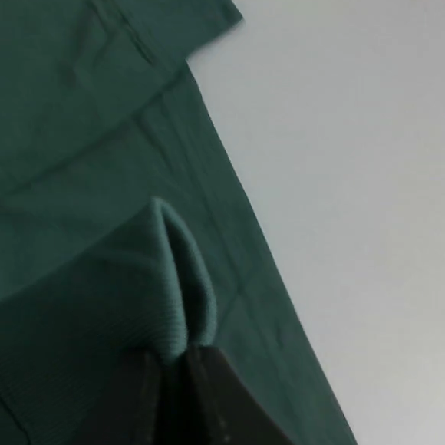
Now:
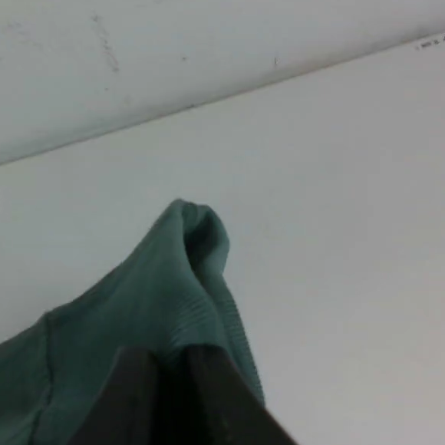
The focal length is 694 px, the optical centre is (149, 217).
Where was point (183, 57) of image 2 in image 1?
out of view
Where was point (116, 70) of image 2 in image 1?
out of view
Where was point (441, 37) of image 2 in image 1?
out of view
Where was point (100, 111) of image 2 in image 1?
out of view
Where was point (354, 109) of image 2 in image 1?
out of view
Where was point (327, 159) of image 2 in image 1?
out of view
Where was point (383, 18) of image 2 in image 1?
out of view
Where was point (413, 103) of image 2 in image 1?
out of view
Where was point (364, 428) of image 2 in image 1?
out of view
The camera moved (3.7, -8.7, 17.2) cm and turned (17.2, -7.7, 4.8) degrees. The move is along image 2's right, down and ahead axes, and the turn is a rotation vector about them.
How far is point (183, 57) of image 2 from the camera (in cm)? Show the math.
Same point in image 1: out of view, so can't triangulate
Depth by eye ≈ 31.8 cm
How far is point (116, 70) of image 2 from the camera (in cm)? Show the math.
Same point in image 1: out of view, so can't triangulate
Depth by eye ≈ 31.6 cm
